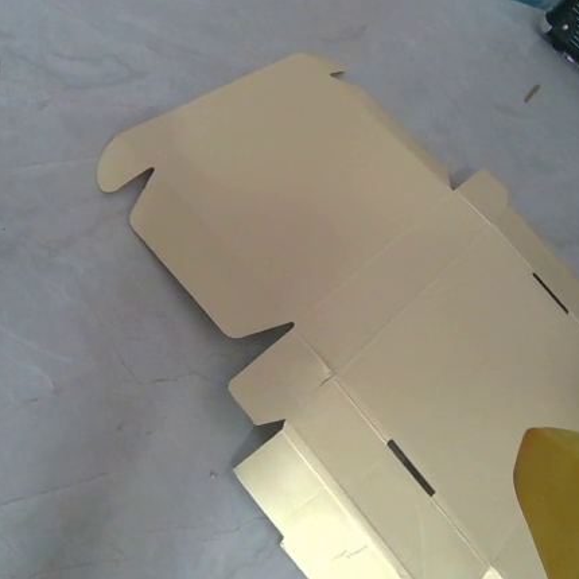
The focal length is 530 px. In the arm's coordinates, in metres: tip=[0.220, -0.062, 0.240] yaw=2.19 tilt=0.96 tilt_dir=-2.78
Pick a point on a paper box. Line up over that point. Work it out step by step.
Paper box: pixel (446, 337)
Where the gripper would land: (105, 500)
Error right in the image: about 0.226 m
Error up in the image: about 0.108 m
Image right, in the arm's axes = (cos(yaw), sin(yaw)) = (cos(2.19), sin(2.19)) = (-0.580, 0.814)
Image up, in the arm's axes = (-sin(yaw), cos(yaw)) = (-0.814, -0.580)
Move = error right * image right + error up * image up = 0.226 * (-0.580, 0.814) + 0.108 * (-0.814, -0.580) = (-0.219, 0.121) m
New position = tip + move = (0.220, -0.062) + (-0.219, 0.121) = (0.001, 0.059) m
Distance to move = sqrt((-0.219)^2 + 0.121^2) = 0.250 m
Lined up before moving (within 0.02 m)? 0.250 >= 0.02, so no
